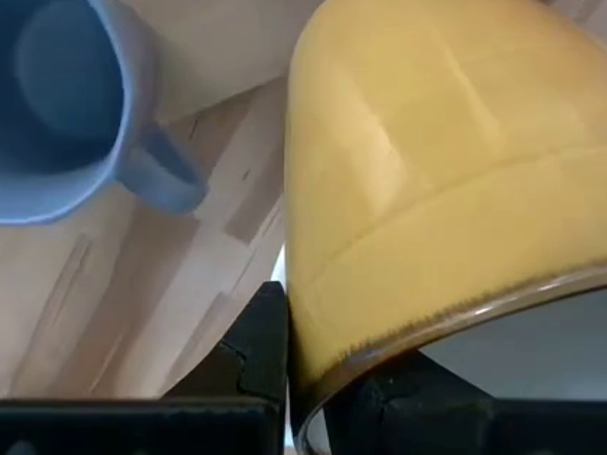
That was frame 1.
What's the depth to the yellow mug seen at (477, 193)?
About 7.0 cm.
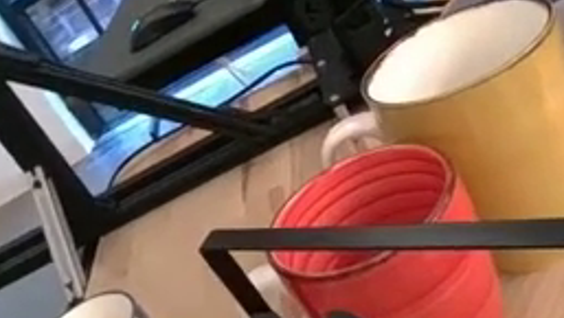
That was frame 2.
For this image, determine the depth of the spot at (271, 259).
About 29.4 cm.
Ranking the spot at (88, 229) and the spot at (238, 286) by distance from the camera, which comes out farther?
The spot at (88, 229).
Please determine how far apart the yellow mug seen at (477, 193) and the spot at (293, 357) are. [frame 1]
About 4.2 cm.
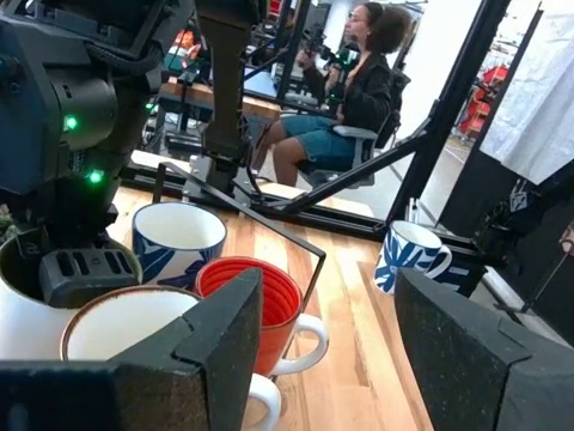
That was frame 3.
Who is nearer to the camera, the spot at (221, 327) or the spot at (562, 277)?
The spot at (221, 327).
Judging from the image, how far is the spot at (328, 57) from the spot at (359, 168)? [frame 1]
About 4.3 cm.
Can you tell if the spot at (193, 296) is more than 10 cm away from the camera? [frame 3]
Yes.
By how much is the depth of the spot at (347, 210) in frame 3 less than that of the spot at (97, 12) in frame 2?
252.9 cm.
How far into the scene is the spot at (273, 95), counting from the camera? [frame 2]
About 87.7 cm.
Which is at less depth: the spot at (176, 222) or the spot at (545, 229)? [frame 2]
The spot at (545, 229).
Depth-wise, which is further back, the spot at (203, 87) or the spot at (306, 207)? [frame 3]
The spot at (203, 87).
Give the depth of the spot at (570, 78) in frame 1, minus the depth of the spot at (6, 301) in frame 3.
-16.2 cm.
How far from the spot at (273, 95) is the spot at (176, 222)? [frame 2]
About 22.6 cm.
